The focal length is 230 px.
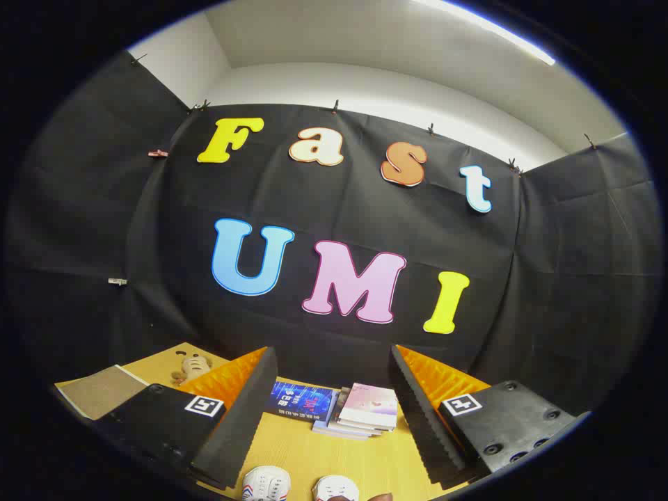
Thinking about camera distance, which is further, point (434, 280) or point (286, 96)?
point (286, 96)

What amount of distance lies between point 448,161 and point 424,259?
568 millimetres

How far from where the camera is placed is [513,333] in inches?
30.40

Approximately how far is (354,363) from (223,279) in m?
0.68

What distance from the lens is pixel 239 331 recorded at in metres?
0.86

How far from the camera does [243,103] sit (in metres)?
1.08

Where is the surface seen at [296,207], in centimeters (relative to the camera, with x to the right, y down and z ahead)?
(-15.5, -20.1, 91.1)

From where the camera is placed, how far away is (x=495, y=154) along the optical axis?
95.2cm

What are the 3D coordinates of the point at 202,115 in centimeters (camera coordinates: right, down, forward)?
(-85.9, -101.9, 104.6)

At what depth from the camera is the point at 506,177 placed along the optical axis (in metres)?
0.90

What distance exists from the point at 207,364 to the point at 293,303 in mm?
441

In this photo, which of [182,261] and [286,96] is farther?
[286,96]

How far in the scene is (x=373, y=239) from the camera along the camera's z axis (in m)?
0.88

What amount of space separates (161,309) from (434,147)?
164.5cm

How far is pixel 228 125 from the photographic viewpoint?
3.337ft

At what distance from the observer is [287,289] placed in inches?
34.11

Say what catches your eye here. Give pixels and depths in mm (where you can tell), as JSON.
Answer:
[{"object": "small plush toy", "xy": [192, 367], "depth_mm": 548}, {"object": "grey board", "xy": [98, 391]}, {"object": "wooden table", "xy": [296, 452]}]
